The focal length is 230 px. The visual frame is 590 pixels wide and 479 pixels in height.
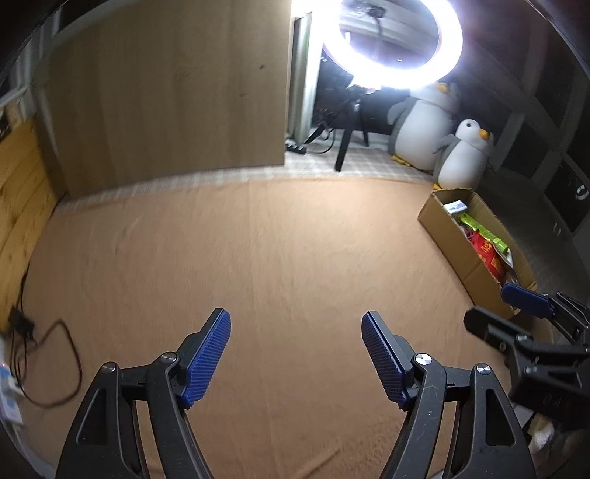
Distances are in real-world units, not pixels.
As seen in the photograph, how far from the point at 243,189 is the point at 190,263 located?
171 millimetres

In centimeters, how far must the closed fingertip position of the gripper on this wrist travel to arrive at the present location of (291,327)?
13.3

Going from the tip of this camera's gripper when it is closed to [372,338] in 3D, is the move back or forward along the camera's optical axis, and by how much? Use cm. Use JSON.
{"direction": "back", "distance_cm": 3.1}

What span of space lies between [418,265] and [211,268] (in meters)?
0.307

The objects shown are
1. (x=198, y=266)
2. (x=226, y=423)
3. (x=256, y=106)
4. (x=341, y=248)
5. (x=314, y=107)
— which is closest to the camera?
(x=226, y=423)

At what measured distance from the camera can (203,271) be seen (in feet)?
0.930

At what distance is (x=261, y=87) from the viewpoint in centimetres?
33.0

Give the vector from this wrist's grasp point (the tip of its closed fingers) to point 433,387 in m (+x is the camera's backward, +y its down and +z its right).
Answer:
(0.075, 0.011, 0.046)

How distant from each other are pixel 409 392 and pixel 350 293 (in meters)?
0.227

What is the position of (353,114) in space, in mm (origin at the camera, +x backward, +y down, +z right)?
(-404, -286, 121)

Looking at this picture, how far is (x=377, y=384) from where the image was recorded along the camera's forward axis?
0.215 m

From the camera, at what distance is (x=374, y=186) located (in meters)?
0.436

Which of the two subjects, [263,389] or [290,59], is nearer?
[263,389]

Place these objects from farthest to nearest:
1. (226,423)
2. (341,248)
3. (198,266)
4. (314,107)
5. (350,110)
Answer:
(314,107) > (350,110) > (341,248) > (198,266) > (226,423)

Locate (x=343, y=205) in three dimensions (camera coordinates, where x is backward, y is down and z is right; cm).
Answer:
(-38.7, -7.9, 8.3)

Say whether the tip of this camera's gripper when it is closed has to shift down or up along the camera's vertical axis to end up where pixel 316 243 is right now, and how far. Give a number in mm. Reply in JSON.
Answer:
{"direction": "up", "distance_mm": 47}

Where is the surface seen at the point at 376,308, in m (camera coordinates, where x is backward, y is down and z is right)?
(-0.274, 0.074, 0.104)

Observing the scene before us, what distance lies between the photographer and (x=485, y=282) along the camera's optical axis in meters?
0.255

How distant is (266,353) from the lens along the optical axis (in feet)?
0.756

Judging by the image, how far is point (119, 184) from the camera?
377 millimetres

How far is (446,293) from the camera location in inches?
11.57

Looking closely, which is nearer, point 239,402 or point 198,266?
point 239,402

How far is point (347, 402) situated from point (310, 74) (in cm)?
57.5

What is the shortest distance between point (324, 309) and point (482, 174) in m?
0.491

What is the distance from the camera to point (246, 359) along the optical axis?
22.3 cm

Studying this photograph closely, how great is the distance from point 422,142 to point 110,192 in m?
0.744

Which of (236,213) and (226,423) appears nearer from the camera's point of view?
(226,423)
